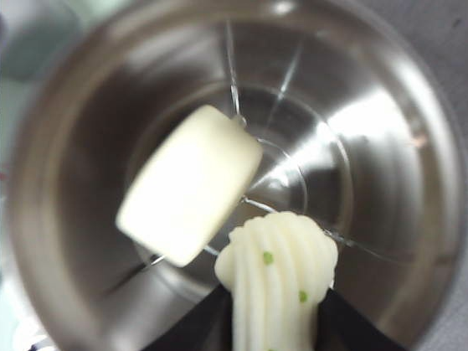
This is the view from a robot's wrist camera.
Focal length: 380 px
Operator: Quick check: width of the smooth loaf-shaped bun near (190, 187)?
(A) 3.6 cm (B) 1.2 cm (C) 6.4 cm (D) 2.1 cm
Robot: A
Operator: How long is the smooth loaf-shaped bun near (190, 187) from one end to the other?
(A) 10.8 cm (B) 6.2 cm
Robot: B
